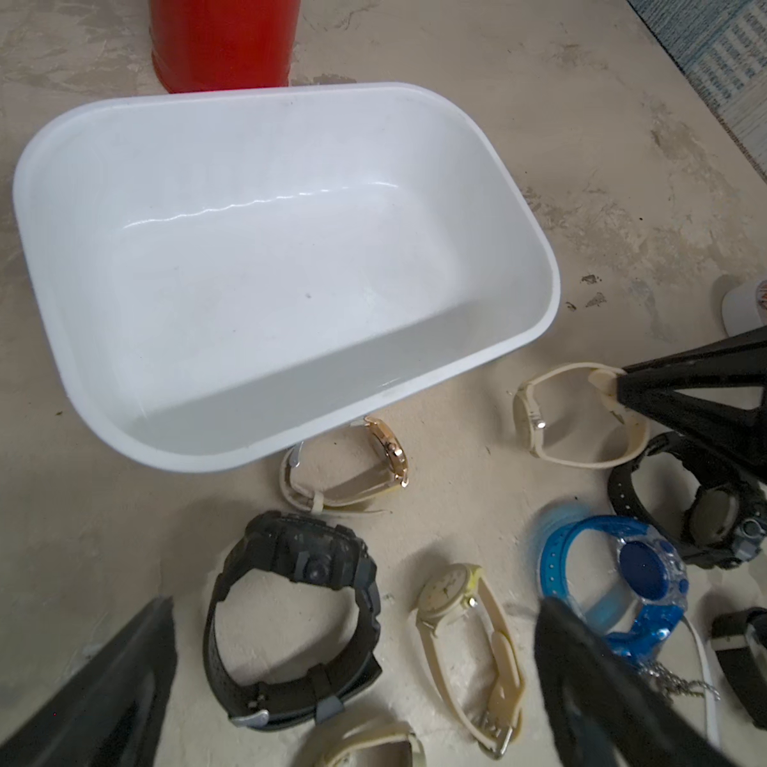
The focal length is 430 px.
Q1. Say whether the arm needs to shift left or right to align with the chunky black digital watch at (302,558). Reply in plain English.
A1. Hmm, left.

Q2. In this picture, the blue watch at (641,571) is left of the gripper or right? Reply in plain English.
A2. I'm going with right.

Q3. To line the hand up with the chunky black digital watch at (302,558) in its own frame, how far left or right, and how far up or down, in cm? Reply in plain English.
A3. Shift 2.1 centimeters to the left and 4.3 centimeters down.

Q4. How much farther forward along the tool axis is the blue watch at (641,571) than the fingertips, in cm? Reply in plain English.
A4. About 10.4 centimeters.

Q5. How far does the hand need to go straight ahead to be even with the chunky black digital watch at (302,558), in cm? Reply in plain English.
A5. Something like 5.2 centimeters.

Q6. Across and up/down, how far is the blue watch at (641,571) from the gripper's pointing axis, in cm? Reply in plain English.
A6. The alignment correction needed for the blue watch at (641,571) in the tool frame is 15.9 centimeters to the right and 11.3 centimeters down.

